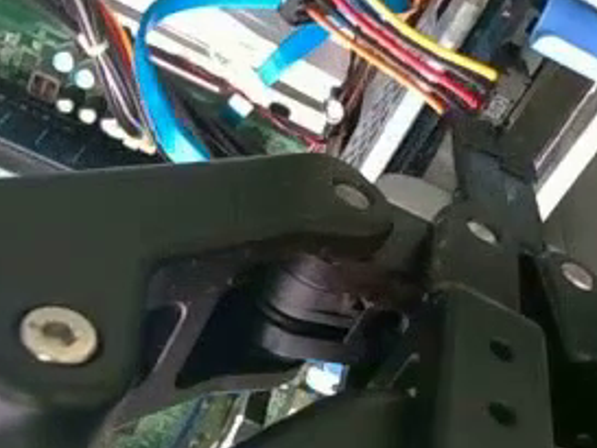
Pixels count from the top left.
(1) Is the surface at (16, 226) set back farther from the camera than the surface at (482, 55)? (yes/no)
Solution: No.
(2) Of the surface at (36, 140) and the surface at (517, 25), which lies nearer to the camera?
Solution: The surface at (517, 25).
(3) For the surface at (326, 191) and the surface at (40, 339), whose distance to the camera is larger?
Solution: The surface at (326, 191).
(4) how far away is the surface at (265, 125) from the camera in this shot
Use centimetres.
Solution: 33.0 cm.
